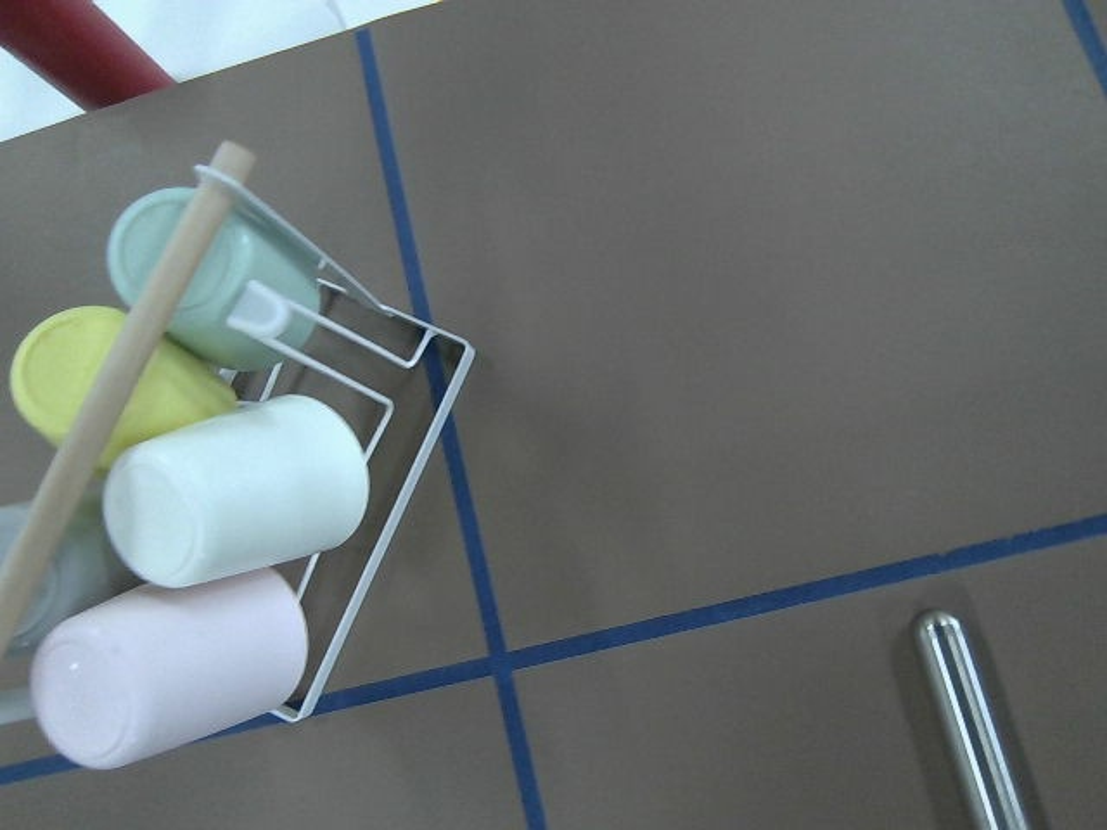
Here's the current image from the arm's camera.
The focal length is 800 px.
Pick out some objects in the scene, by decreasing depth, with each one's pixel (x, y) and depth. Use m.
1. red cylindrical object: [75, 45], 0.529 m
2. silver metal handle: [993, 799], 0.379 m
3. light green mug: [243, 251], 0.322 m
4. white cup: [281, 479], 0.319 m
5. white wire rack: [260, 313], 0.312 m
6. yellow green cup: [54, 367], 0.311 m
7. white cup: [147, 671], 0.287 m

